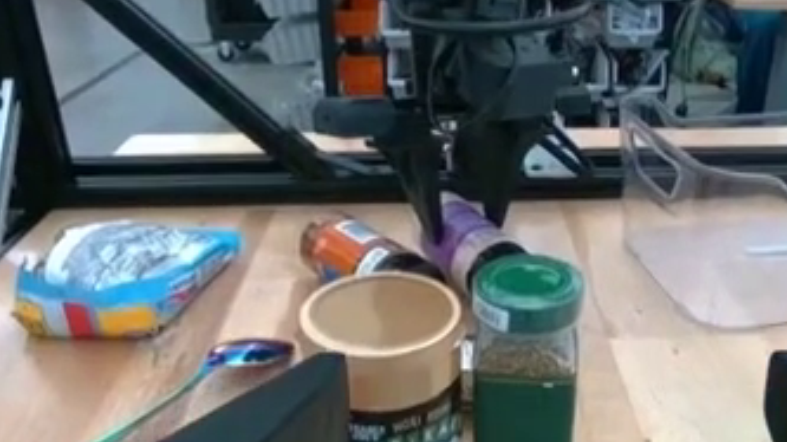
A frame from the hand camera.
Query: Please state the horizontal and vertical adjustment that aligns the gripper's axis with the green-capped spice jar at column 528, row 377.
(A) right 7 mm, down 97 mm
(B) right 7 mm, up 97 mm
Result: A
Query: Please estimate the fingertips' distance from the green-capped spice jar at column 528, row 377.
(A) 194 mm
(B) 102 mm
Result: A
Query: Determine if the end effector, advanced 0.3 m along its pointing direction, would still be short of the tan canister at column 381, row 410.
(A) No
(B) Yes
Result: A
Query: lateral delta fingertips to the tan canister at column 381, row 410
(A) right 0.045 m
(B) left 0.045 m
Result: B
